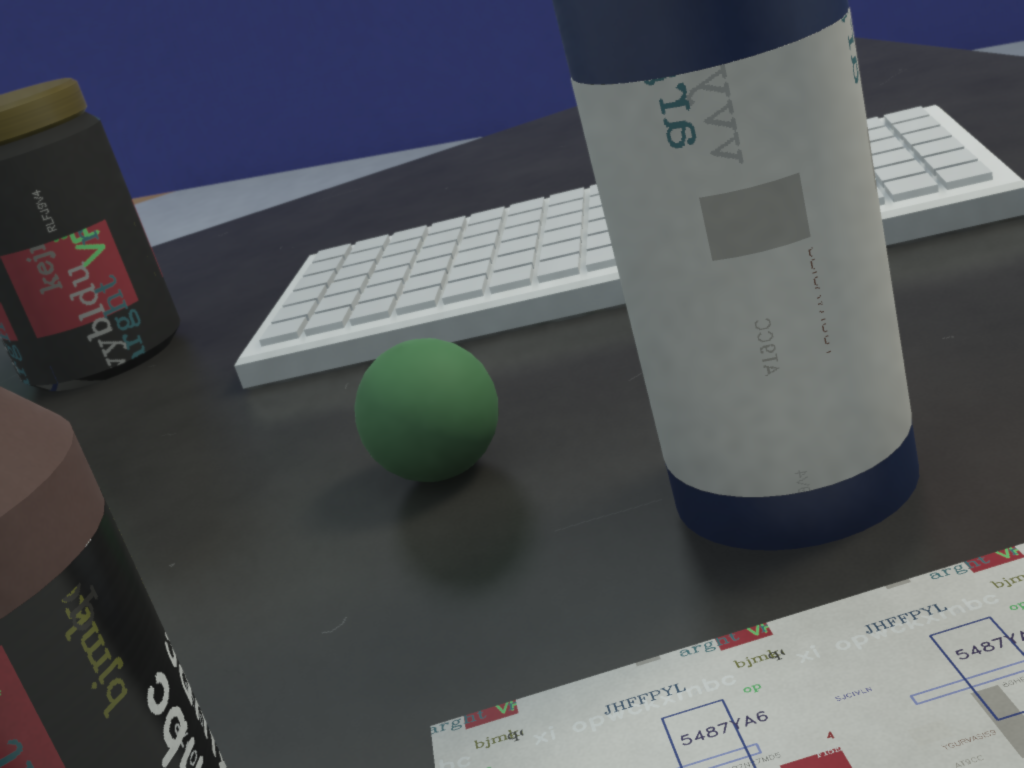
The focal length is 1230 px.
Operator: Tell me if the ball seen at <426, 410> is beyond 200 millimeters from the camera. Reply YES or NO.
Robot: YES
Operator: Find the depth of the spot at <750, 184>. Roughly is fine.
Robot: 254 millimeters
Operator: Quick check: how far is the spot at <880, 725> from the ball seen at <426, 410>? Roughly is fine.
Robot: 159 millimeters
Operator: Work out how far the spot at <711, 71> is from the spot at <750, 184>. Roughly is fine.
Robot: 25 millimeters
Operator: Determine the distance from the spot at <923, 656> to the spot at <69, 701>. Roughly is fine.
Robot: 159 millimeters
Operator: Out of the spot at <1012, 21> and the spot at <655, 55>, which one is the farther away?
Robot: the spot at <1012, 21>
